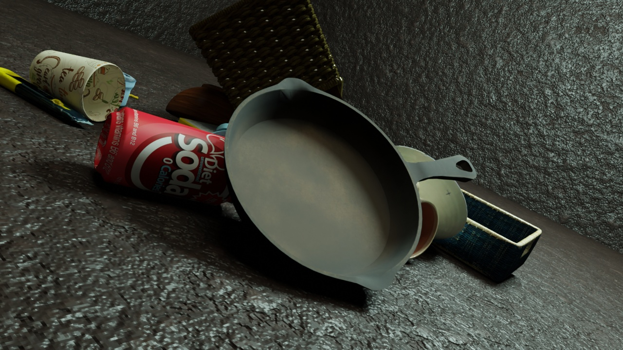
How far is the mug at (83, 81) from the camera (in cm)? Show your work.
Opposite edges: (38, 53), (120, 105)
True span: about 13.6 cm
Span in pixels = sqrt((120 - 38)^2 + (105 - 53)^2) = 97 px
Focal length: about 450 px
Depth = focal length * true span / span in pixels = 450 * 13.6 / 97 = 63.1 cm
